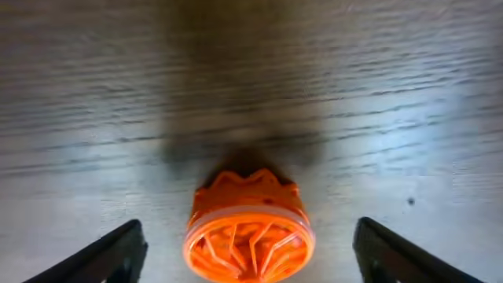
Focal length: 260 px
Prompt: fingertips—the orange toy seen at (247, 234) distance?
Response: 0.6 centimetres.

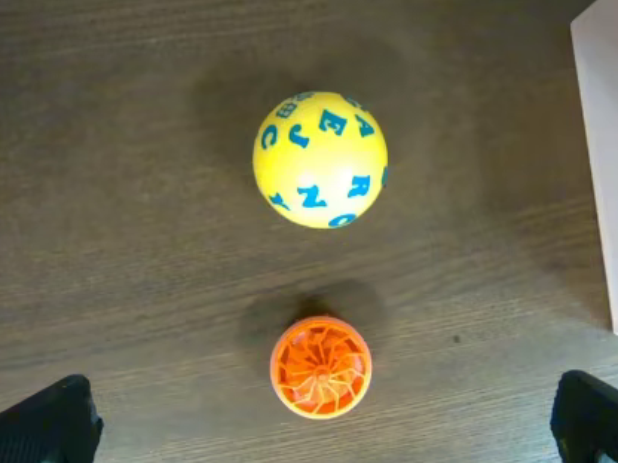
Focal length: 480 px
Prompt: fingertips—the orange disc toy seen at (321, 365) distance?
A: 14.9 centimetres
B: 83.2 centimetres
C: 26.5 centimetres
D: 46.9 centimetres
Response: A

